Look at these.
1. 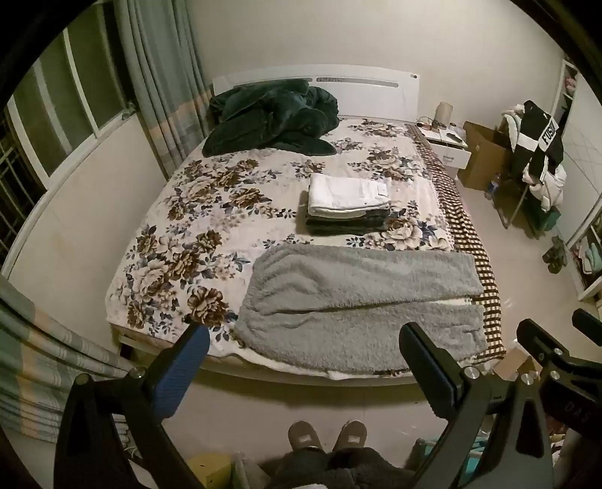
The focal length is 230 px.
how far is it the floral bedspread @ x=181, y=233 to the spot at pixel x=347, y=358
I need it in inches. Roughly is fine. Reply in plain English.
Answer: Estimated: 41 in.
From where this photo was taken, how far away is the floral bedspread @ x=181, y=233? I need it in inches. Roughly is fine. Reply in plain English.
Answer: About 45 in.
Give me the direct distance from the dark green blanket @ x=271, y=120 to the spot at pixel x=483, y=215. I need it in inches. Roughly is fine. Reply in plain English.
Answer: About 83 in apart.
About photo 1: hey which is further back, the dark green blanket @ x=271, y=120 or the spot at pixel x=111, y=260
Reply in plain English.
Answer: That's the dark green blanket @ x=271, y=120.
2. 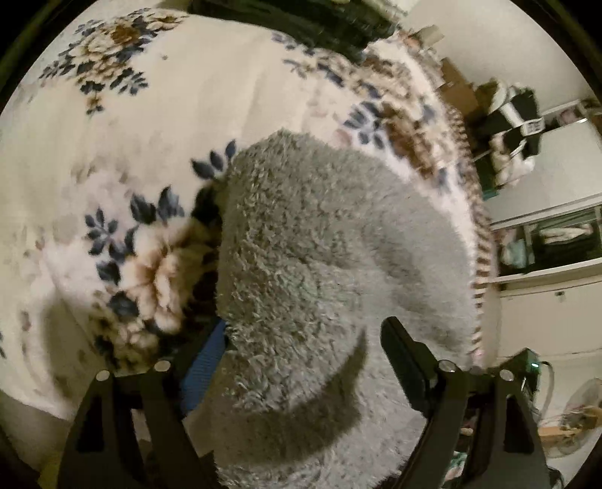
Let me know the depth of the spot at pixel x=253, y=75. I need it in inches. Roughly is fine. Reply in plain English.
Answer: Its depth is about 8 in.
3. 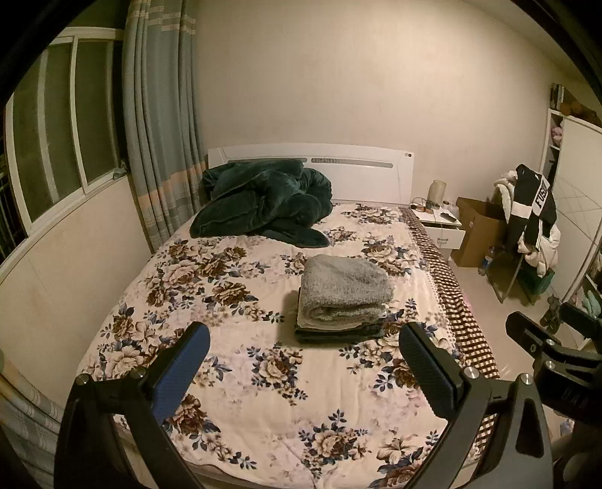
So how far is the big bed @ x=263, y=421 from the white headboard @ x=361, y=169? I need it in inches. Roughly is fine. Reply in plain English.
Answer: About 80 in apart.
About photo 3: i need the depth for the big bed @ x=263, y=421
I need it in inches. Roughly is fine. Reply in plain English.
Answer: The depth is 21 in.
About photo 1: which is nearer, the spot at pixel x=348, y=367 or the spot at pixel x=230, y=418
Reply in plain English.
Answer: I'd say the spot at pixel x=348, y=367.
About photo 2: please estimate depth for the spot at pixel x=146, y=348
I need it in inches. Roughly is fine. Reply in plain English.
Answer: Estimated at 6 in.
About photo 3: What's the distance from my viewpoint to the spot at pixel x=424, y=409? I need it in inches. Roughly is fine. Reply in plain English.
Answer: It's 21 in away.
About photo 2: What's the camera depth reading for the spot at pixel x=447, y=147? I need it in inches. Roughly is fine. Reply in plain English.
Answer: Approximately 16 in.
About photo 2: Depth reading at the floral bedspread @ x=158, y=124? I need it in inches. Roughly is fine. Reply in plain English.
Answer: Roughly 6 in.
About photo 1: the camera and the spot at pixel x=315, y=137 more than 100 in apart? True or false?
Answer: false
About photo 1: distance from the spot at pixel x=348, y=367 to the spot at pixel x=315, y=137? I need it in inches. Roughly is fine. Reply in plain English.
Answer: My estimate is 58 in.
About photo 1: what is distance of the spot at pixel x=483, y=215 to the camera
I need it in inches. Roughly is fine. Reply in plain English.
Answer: The camera is 69 in from the spot at pixel x=483, y=215.
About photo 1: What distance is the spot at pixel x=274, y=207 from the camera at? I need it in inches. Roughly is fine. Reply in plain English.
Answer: Close to 48 in.
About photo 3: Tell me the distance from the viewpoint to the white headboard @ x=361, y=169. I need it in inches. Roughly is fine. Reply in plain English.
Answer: About 78 in.
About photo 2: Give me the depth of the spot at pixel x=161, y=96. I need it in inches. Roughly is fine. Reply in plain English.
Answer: Close to 6 in.
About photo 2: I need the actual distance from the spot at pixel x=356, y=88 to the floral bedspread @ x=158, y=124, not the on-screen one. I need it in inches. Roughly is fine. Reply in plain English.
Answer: About 11 in, straight-line.
